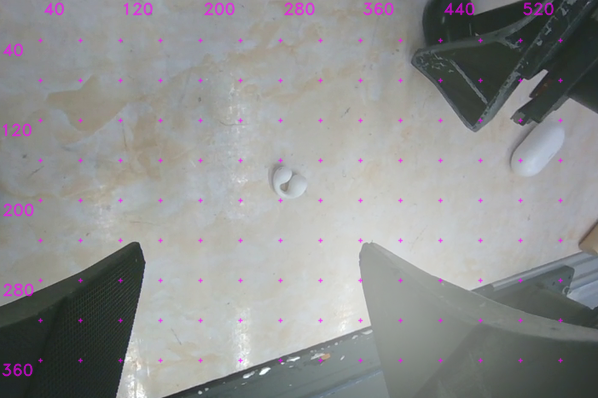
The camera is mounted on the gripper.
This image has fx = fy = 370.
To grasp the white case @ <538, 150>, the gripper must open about 0.036 meters.
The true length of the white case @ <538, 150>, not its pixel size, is 0.066 meters.
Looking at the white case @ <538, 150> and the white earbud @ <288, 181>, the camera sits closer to the white earbud.
